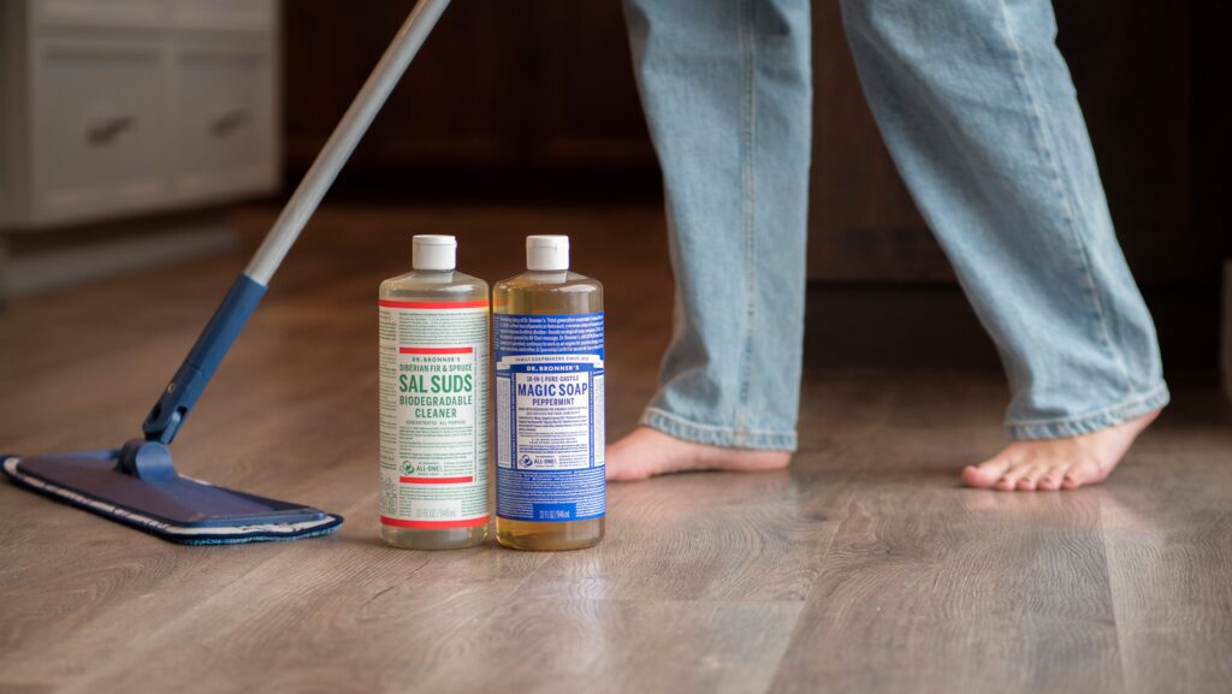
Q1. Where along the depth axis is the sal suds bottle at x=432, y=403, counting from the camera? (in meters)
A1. About 1.846 meters from the camera.

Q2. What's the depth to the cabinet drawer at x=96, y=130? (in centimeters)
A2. It's 357.3 centimeters away.

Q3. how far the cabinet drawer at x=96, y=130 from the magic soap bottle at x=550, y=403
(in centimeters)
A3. About 189.4 centimeters apart.

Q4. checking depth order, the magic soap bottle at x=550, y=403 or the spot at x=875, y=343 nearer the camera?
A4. The magic soap bottle at x=550, y=403, I think.

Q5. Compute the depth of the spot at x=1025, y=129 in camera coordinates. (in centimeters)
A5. The depth is 206.6 centimeters.

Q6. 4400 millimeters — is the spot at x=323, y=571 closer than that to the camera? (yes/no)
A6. Yes.

